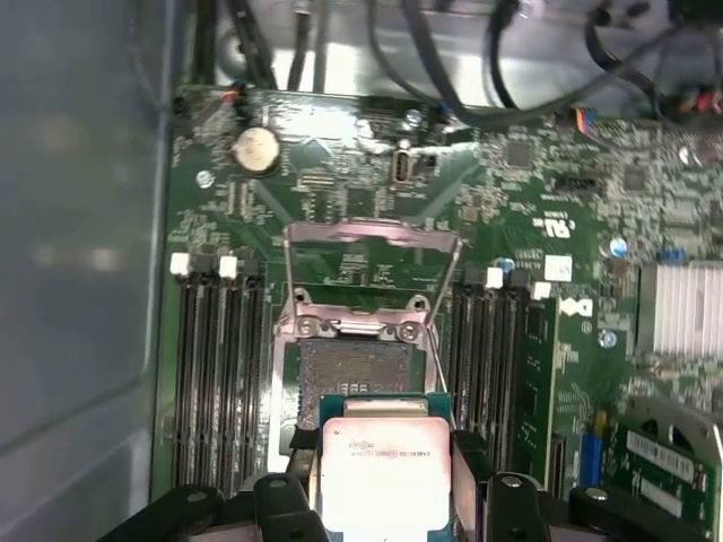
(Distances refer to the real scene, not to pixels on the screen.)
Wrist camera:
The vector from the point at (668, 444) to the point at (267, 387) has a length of sixteen centimetres.
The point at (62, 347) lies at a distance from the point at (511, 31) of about twenty-four centimetres.
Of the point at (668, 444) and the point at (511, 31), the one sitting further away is the point at (511, 31).
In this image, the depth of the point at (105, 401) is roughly sixteen centimetres.
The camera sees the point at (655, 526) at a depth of nine centimetres.
